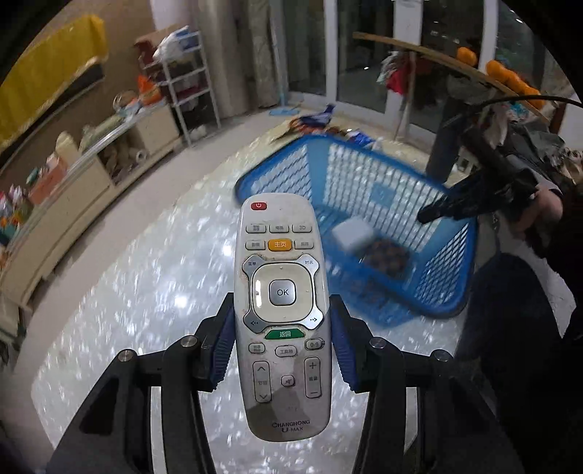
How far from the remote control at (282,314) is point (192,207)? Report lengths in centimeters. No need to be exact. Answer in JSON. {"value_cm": 41}
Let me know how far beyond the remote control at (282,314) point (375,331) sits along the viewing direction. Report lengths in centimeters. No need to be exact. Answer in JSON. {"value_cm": 18}
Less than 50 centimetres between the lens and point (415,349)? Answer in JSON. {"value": true}
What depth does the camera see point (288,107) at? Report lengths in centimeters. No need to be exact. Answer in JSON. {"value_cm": 178}
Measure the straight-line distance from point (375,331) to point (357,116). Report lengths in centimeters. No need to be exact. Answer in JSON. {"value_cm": 186}
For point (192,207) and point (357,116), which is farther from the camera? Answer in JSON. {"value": "point (357,116)"}
